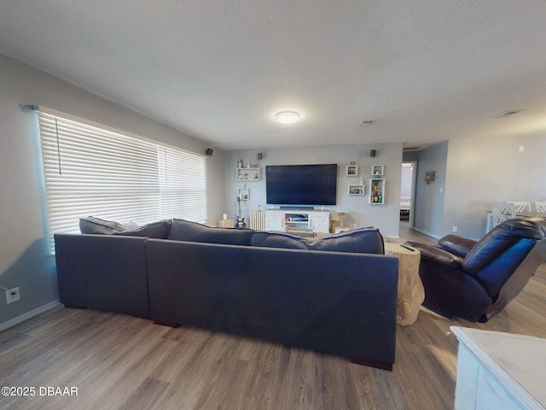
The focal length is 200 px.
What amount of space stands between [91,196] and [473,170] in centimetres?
645

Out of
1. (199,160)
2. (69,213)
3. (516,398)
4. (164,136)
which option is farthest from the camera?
(199,160)

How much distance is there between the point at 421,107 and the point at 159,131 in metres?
3.66

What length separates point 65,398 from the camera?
107 cm

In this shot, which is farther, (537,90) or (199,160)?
(199,160)

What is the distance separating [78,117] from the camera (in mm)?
1989

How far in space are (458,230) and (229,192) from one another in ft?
17.1

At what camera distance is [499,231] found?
1.48 metres

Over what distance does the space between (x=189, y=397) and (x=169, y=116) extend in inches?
120

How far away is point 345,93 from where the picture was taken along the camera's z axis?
82.1 inches

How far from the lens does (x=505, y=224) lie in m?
1.50

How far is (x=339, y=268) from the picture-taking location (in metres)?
1.20

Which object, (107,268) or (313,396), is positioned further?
(107,268)

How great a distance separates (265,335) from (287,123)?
2.61m

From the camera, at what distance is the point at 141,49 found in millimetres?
1452

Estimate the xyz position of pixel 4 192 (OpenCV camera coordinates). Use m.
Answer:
(-2.13, -0.10, 1.56)

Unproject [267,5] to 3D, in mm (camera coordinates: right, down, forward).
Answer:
(-31, -1129, 1112)

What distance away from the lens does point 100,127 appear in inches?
87.4

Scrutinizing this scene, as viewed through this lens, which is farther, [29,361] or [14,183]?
[14,183]

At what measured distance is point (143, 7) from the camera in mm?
1123

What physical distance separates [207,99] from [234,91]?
0.39 m

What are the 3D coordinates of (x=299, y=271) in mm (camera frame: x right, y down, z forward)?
(168, 428, 1270)

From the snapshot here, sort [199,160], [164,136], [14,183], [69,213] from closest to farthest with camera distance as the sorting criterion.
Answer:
1. [14,183]
2. [69,213]
3. [164,136]
4. [199,160]
